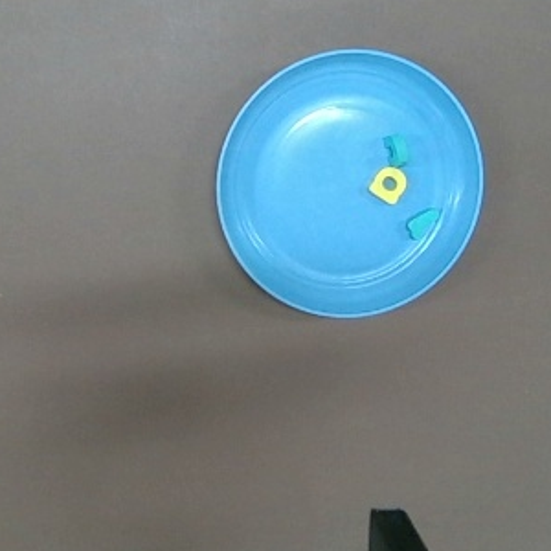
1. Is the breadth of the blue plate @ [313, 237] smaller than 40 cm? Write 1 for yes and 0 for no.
1
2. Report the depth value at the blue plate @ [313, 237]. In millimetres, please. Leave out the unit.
545
